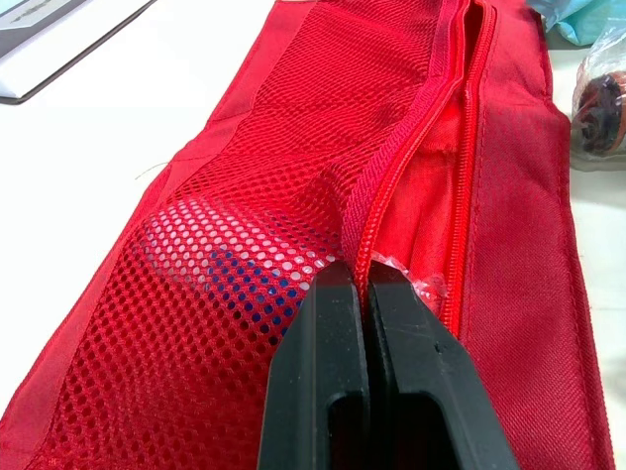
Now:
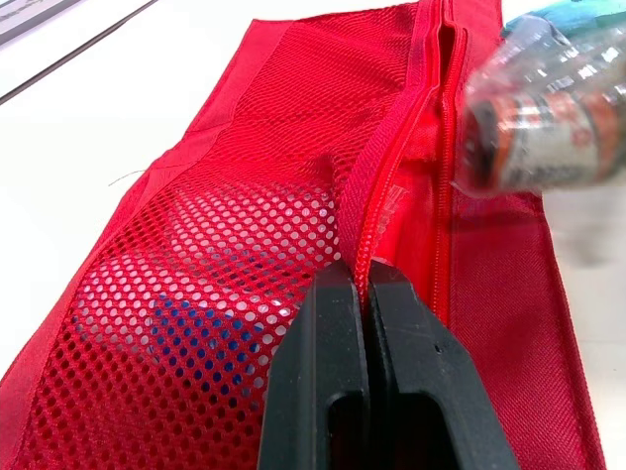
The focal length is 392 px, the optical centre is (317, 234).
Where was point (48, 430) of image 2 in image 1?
[73, 416]
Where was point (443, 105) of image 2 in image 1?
[466, 94]
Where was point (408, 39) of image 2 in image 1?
[434, 21]
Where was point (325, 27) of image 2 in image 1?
[349, 7]
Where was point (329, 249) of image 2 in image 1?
hidden
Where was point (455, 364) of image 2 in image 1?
on the gripper
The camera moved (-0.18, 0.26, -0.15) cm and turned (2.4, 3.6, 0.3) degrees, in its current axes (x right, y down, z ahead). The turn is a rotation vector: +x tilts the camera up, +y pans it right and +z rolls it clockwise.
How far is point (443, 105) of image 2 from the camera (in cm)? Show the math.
Match in image 1: (466, 94)
Lens distortion: small
Corrected for the turn = (466, 94) rotated by (-2.4, -3.6, -0.3) degrees = (436, 114)
Parallax in y = 114 − 105 = 9 px, too small to triangulate
Estimated depth ≈ 14.5 cm
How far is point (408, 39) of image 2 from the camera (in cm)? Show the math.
Match in image 1: (434, 21)
Lens distortion: small
Corrected for the turn = (434, 21) rotated by (-2.4, -3.6, -0.3) degrees = (404, 45)
Parallax in y = 45 − 39 = 6 px, too small to triangulate
Estimated depth ≈ 19.2 cm
